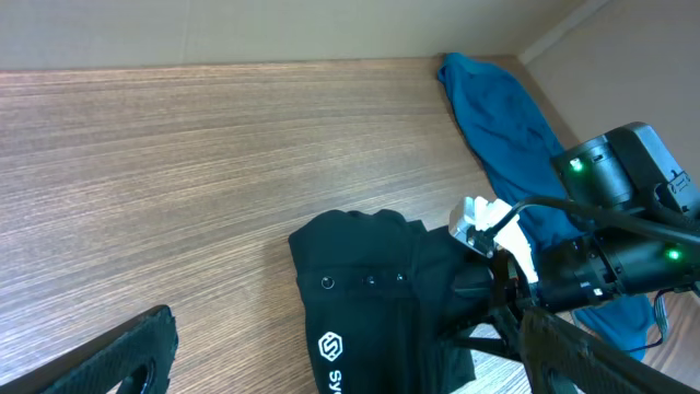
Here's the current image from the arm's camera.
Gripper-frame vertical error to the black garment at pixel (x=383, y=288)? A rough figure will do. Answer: 16 centimetres down
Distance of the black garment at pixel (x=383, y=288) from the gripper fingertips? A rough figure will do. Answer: about 26 centimetres
